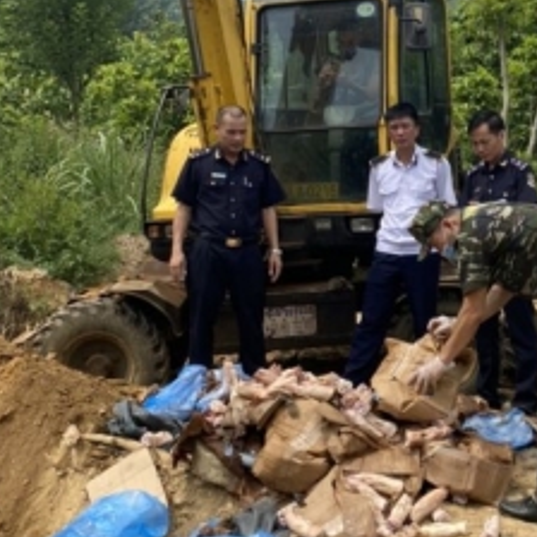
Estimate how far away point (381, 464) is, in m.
5.520
